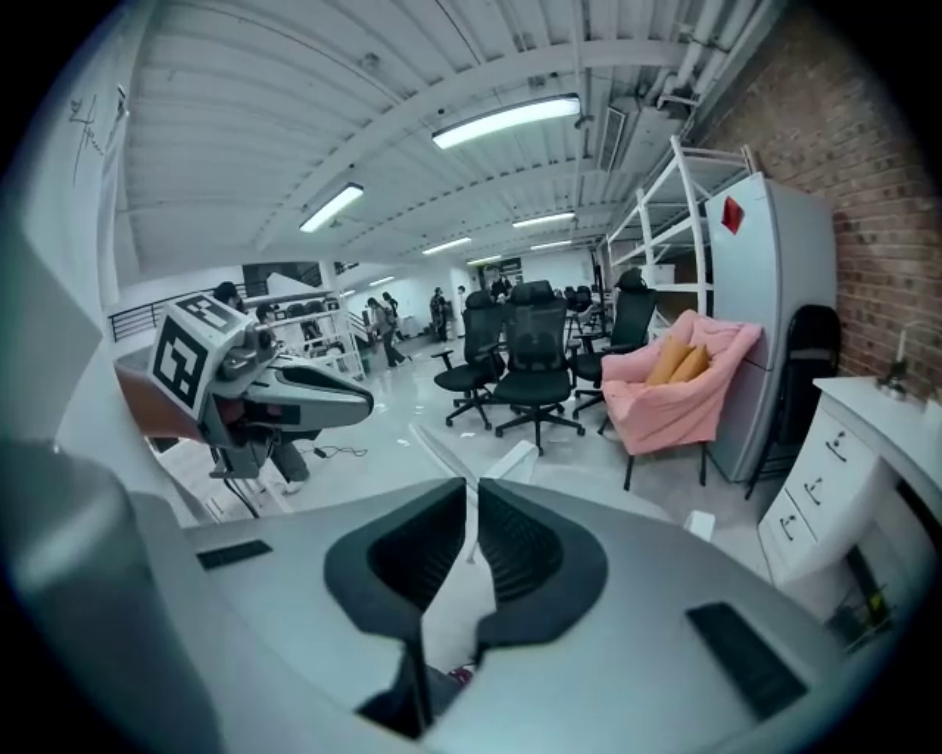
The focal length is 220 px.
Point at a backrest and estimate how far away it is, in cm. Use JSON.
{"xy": [535, 318], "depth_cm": 171.7}
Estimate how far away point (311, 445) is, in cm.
201.5
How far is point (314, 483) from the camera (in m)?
1.45
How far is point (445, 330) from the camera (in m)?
4.99
